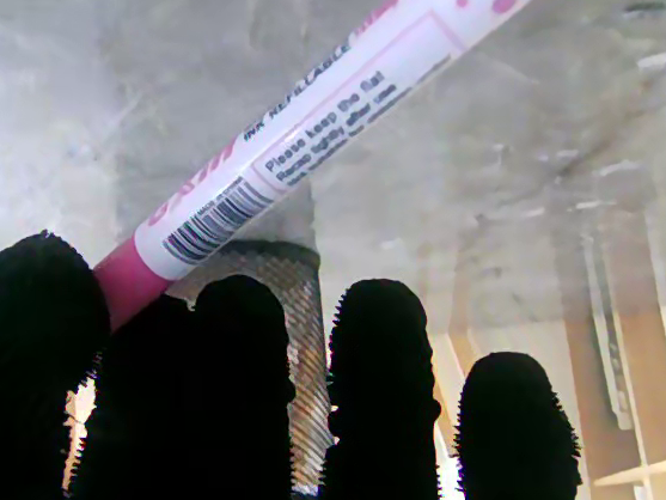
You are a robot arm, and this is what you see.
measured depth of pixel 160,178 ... 7 inches.
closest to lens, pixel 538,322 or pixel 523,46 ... Pixel 523,46.
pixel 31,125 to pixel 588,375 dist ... 17 inches.
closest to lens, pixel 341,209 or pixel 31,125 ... Pixel 31,125.
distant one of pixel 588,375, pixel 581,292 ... Pixel 588,375.
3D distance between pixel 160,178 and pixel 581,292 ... 11 inches.
